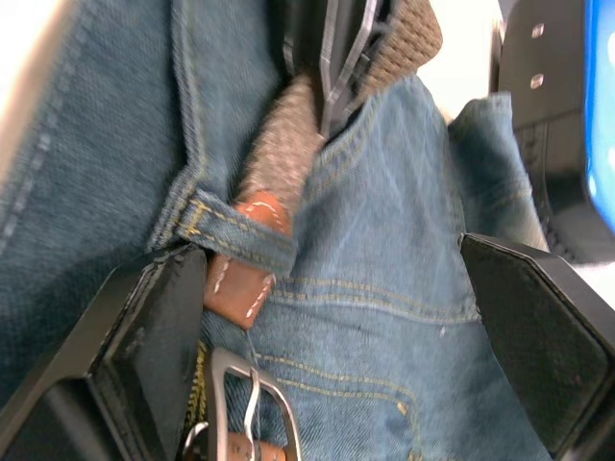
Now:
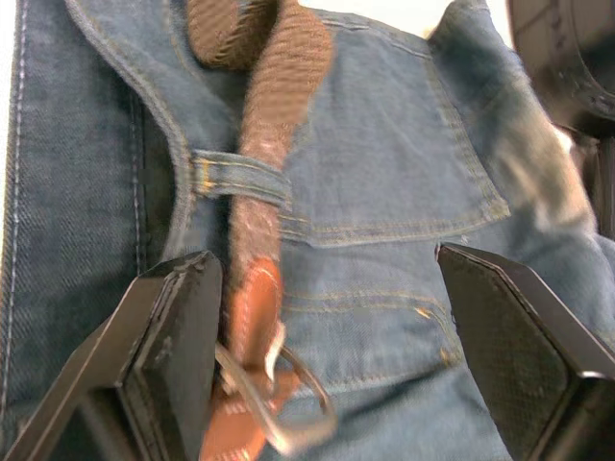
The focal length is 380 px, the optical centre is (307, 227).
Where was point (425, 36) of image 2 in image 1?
[446, 122]
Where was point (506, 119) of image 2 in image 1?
[505, 225]
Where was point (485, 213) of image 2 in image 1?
[466, 310]
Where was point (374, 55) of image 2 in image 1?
[417, 121]
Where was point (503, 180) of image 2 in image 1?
hidden
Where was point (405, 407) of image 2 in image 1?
out of view
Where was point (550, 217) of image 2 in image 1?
hidden
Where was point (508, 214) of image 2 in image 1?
hidden
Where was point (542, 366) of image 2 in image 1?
on the gripper
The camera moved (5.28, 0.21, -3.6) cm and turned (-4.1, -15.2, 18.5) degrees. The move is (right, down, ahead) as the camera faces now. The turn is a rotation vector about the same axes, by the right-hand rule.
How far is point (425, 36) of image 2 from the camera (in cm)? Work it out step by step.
Match in image 1: (446, 122)
Lens distortion: small
With the camera's turn undone = (446, 122) rotated by (4.1, 15.2, -18.5) degrees = (525, 12)
Disparity in x = 525 − 425 = 100 px
Pixels from centre = 525 − 307 = 218 px
Depth = (focal length × move right − pixels from centre × move ahead) ÷ disparity = (380 × 5.28 − 218 × (-3.6)) ÷ 100 = (2006.4 − (-784.8)) ÷ 100 = 2791.2 ÷ 100 = 27.9 cm
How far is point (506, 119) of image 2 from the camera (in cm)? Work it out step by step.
Match in image 1: (505, 225)
Lens distortion: small
With the camera's turn undone = (505, 225) rotated by (4.1, 15.2, -18.5) degrees = (640, 100)
Disparity in x = 640 − 506 = 134 px
Pixels from centre = 640 − 307 = 333 px
Depth = (focal length × move right − pixels from centre × move ahead) ÷ disparity = (380 × 5.28 − 333 × (-3.6)) ÷ 134 = (2006.4 − (-1198.8)) ÷ 134 = 3205.2 ÷ 134 = 23.9 cm
